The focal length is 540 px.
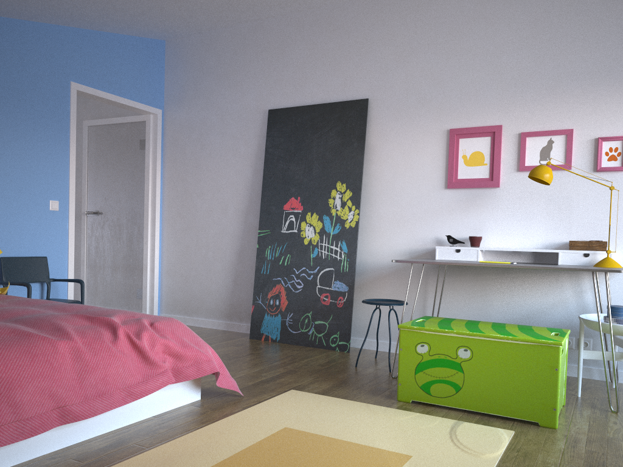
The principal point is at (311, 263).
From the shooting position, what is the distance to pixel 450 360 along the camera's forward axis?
278 centimetres

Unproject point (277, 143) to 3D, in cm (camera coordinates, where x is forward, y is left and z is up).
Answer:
(468, 30, 104)

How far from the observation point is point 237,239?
4992 mm

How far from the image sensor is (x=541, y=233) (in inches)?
146

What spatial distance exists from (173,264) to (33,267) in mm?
1423

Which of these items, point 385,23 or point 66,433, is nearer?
point 66,433

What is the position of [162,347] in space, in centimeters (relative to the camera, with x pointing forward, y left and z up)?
(253, 70, -40)

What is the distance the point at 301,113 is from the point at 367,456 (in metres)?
3.21

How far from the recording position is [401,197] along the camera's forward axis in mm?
4204

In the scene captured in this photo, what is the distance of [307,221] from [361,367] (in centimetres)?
137

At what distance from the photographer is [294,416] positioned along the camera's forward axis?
8.53 ft

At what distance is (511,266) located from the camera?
120 inches

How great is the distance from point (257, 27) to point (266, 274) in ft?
7.31

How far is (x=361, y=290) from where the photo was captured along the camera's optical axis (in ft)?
14.4

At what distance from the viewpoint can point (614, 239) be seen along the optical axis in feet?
11.5

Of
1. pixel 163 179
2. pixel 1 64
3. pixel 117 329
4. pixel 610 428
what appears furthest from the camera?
pixel 163 179

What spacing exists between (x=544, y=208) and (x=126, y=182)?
396 cm

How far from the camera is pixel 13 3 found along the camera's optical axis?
3.66m

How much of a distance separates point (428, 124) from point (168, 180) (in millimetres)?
2666

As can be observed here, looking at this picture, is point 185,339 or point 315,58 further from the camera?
point 315,58

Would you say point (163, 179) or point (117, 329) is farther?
point (163, 179)

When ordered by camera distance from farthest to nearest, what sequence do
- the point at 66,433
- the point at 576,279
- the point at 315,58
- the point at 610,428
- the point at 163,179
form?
the point at 163,179, the point at 315,58, the point at 576,279, the point at 610,428, the point at 66,433

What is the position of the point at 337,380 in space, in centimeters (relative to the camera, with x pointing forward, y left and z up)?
(333, -16, -73)
